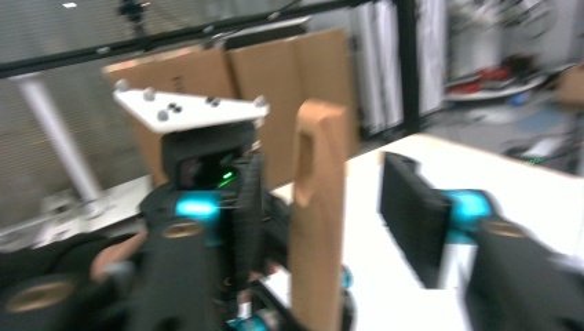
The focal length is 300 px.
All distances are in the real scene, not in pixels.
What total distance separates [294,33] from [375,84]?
25.80 inches

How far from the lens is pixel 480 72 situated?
9.070 feet

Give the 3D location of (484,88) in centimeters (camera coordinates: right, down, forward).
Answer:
(172.2, -68.1, 266.5)

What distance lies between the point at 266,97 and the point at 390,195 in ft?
5.65

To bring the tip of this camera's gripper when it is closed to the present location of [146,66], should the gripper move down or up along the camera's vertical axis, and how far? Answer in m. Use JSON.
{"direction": "up", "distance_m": 0.509}

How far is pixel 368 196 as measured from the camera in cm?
52.9

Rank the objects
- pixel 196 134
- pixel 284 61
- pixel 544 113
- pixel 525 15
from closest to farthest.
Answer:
pixel 196 134 → pixel 284 61 → pixel 544 113 → pixel 525 15

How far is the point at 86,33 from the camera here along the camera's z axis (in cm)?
198.0

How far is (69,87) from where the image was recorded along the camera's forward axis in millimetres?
1932

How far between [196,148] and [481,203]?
0.463ft

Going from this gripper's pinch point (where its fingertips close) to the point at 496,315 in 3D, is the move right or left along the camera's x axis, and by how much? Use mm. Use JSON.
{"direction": "right", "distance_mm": 28}

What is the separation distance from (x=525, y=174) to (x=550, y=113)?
2.42m

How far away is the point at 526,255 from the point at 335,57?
202.2 cm

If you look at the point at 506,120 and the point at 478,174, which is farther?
the point at 506,120

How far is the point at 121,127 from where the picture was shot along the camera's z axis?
2115 millimetres

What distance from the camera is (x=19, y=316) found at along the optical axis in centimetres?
4.8

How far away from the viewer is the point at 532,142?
6.305ft

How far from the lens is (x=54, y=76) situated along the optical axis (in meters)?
1.89

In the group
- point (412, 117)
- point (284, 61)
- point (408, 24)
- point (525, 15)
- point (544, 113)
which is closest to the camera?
point (408, 24)

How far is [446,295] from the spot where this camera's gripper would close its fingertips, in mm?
296

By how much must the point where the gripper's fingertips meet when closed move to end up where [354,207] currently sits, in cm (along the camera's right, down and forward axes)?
(9.7, 6.6, 39.6)

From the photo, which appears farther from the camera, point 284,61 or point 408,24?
point 284,61

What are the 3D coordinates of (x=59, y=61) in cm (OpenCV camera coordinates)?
(-68.8, -30.7, 88.0)

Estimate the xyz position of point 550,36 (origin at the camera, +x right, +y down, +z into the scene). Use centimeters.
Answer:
(237.2, -117.9, 273.5)

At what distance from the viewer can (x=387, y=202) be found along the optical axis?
3.60 inches

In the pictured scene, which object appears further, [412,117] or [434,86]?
[434,86]

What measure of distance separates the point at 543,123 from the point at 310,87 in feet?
5.66
